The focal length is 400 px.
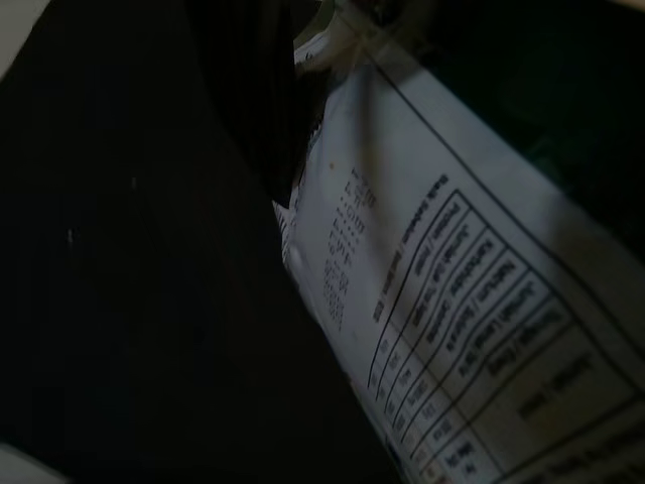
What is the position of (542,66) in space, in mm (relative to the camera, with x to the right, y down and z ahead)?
(37, -31, 67)

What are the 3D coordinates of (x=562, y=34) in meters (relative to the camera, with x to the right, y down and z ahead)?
(0.038, -0.034, 0.063)

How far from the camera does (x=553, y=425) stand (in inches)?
2.67

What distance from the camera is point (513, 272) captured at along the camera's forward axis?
0.229ft

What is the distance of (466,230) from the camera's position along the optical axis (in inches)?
3.01

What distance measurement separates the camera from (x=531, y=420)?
71 millimetres

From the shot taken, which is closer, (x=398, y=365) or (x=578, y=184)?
(x=578, y=184)

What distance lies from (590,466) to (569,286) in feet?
0.10

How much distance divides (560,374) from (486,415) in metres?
0.02

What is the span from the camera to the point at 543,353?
67 millimetres

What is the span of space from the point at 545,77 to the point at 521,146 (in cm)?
1.2

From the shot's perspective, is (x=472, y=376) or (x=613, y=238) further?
(x=472, y=376)

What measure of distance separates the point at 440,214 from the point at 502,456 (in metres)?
0.05

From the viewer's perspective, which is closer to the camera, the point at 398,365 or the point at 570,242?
the point at 570,242

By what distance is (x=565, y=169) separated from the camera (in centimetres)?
6.2

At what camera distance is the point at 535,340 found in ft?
0.22

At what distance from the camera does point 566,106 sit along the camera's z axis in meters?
0.06

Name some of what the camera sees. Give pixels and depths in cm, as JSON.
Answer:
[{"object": "white packet", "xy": [433, 253], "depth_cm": 8.2}]
